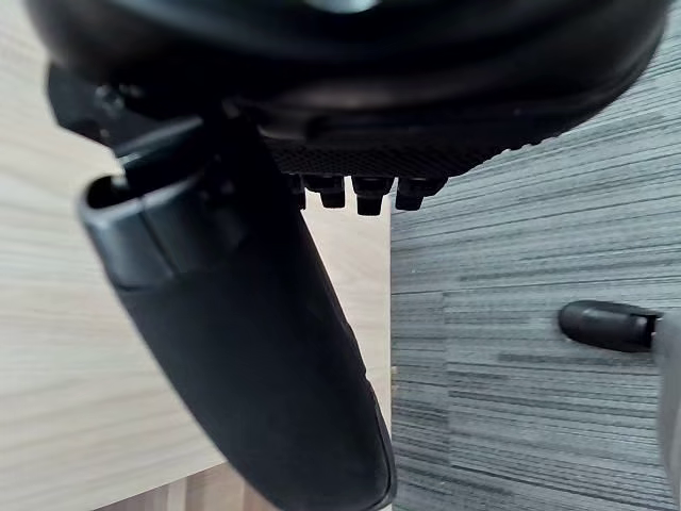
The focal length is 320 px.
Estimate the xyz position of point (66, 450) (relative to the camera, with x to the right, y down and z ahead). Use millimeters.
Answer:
(-202, 139, 225)

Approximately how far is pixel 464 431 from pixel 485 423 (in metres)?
0.04

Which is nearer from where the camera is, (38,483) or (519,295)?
(38,483)

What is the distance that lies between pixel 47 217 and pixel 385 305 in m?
0.56

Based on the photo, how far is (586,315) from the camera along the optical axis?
0.50 meters

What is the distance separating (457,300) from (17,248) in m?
0.61

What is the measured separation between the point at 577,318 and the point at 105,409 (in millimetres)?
607

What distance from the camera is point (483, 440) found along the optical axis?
22.38 inches

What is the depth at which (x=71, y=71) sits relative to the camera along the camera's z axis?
0.04 m

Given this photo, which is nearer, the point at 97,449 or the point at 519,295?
the point at 97,449

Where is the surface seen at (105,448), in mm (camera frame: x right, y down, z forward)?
(-188, 149, 246)

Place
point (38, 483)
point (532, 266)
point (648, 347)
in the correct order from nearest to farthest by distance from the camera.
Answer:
1. point (38, 483)
2. point (648, 347)
3. point (532, 266)

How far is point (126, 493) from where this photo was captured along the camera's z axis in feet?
0.83

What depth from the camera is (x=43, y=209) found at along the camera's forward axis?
0.23 meters

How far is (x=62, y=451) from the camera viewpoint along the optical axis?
224 millimetres

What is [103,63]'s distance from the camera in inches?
1.68

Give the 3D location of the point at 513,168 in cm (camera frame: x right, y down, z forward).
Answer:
(31.4, -16.8, 61.0)

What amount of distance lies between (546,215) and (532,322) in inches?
7.42

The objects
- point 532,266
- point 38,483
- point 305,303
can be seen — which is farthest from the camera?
point 532,266

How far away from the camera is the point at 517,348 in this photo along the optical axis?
1.839 feet

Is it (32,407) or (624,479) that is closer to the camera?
(32,407)

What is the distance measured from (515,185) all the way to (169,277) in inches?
26.25

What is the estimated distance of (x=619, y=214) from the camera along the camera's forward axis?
0.51 m
